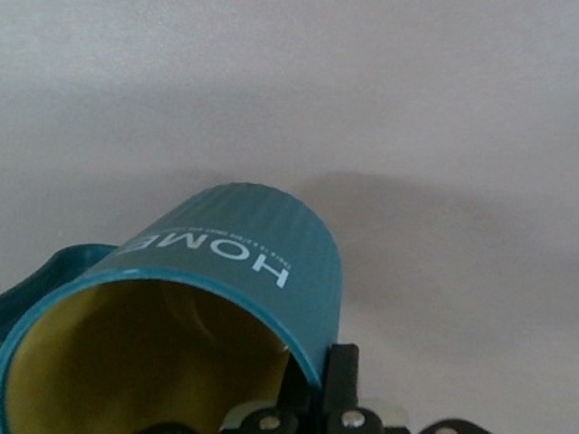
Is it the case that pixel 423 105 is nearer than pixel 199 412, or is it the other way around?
pixel 199 412

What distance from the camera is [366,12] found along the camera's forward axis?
248mm

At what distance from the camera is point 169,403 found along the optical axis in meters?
0.211

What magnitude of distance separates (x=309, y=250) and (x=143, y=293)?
7.6 centimetres

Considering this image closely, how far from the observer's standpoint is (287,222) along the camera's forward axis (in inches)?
7.20

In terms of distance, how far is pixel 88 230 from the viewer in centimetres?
31.0

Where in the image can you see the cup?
(205, 292)

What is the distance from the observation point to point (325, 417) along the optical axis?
12.5cm

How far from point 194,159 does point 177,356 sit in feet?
0.328

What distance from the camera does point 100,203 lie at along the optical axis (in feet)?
0.998

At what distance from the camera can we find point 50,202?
311 millimetres

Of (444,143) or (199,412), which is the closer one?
(199,412)

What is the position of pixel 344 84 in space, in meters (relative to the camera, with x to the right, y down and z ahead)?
(0.026, -0.061, 0.259)

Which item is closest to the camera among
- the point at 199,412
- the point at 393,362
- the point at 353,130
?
the point at 199,412

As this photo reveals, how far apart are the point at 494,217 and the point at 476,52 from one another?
0.078 metres

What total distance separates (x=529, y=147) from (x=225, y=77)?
0.146 meters

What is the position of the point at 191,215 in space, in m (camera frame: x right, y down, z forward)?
(-0.028, -0.001, 0.172)

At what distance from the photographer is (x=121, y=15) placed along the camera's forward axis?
0.896 feet
